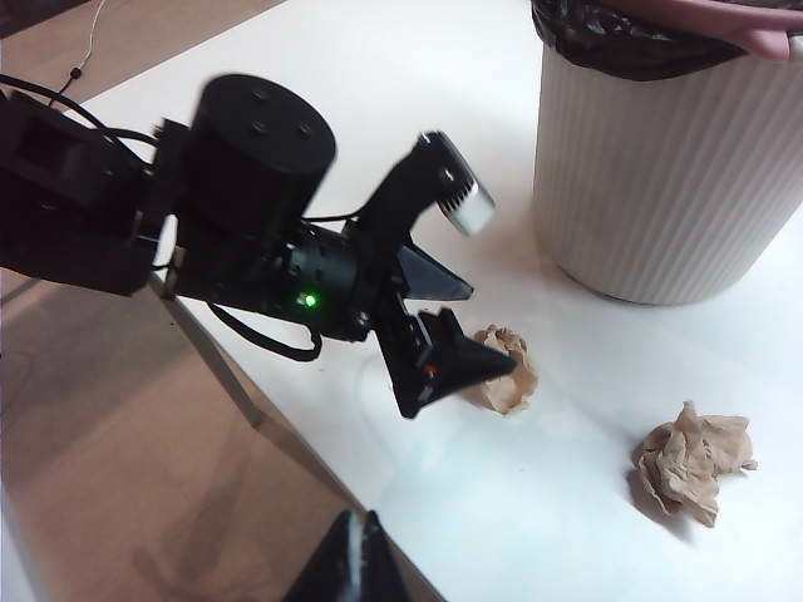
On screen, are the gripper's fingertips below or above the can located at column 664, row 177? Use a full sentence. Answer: In the shot, the gripper's fingertips are below the can located at column 664, row 177.
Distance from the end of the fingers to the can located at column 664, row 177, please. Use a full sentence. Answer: The can located at column 664, row 177 sits 31.6 cm from the gripper's fingertips.
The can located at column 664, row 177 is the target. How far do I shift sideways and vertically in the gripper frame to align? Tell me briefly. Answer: It's 15.6 cm right and 3.6 cm down.
